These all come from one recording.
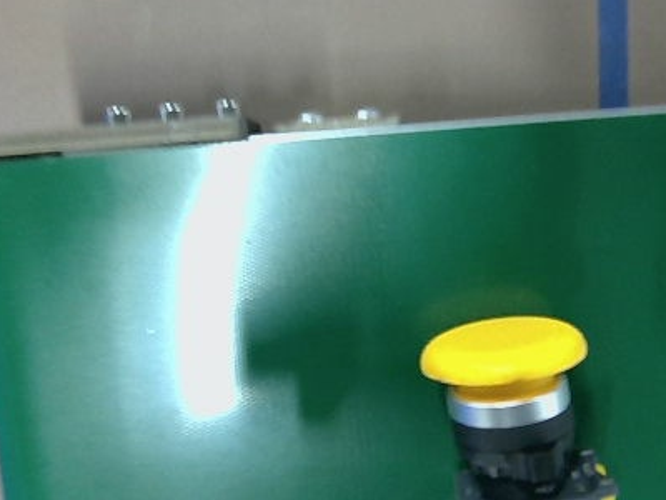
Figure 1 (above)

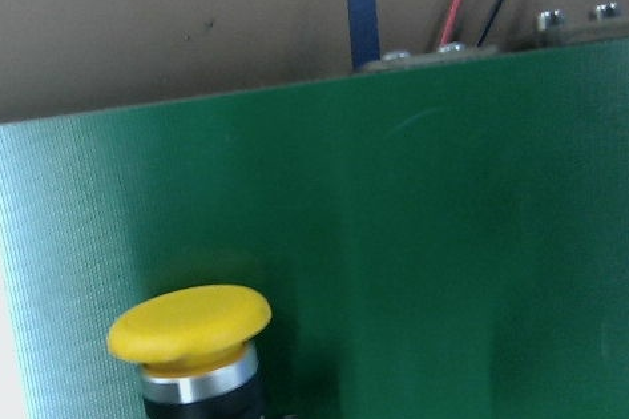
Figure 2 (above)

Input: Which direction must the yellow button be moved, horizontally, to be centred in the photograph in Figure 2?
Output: right
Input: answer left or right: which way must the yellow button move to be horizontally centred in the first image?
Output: left
